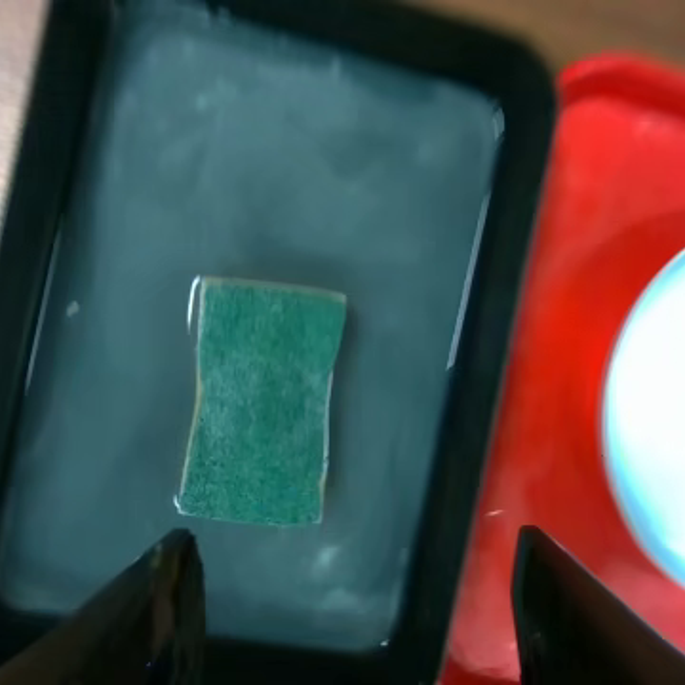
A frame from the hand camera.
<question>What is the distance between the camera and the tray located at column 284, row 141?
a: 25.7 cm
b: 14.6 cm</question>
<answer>a</answer>
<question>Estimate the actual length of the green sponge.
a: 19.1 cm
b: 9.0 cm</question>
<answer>b</answer>
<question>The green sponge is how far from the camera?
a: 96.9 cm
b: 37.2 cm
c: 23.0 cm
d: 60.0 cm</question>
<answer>c</answer>
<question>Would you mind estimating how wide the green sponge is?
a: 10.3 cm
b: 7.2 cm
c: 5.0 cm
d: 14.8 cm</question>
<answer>c</answer>
